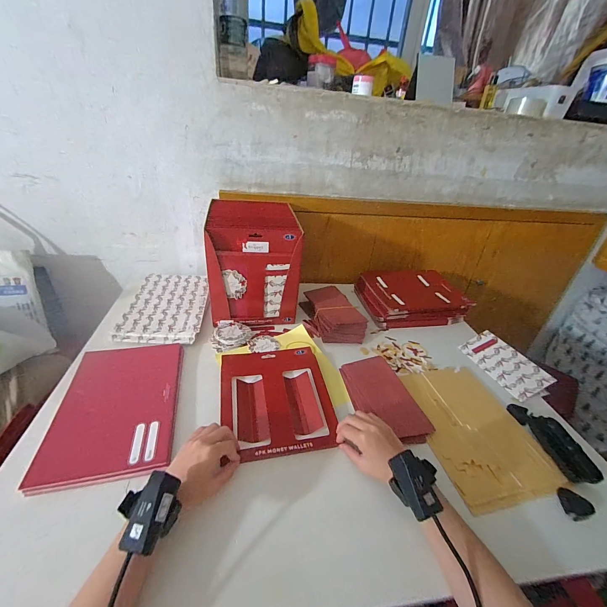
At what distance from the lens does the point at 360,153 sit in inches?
32.19

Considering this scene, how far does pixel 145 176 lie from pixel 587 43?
70.74 inches

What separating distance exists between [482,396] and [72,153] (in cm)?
107.5

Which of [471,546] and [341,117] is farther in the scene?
[341,117]

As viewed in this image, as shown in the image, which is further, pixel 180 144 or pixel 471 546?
pixel 180 144

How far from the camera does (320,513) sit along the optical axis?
1.343 ft

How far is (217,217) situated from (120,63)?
1.267ft

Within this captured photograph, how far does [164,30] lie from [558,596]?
1332 millimetres

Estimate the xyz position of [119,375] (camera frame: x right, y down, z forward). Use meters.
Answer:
(-0.341, 0.133, 0.549)

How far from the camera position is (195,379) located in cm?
57.2

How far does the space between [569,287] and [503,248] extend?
384 millimetres

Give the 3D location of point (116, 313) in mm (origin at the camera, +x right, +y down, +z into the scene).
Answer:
(-433, 24, 687)

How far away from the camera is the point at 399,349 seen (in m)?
0.712

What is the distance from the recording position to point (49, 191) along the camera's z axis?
2.459 feet

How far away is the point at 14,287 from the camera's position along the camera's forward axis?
2.421 ft

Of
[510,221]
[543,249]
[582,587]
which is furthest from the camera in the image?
[543,249]

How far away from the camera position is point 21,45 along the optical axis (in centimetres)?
61.0

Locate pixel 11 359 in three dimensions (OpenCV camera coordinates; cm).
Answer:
(-65.8, 12.7, 66.9)

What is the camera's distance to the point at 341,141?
2.605ft

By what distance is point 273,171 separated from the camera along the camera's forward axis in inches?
31.58

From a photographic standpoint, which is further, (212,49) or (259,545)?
(212,49)

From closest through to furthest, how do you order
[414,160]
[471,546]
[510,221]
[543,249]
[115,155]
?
[471,546] → [115,155] → [414,160] → [510,221] → [543,249]

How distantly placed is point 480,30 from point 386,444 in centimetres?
155.3
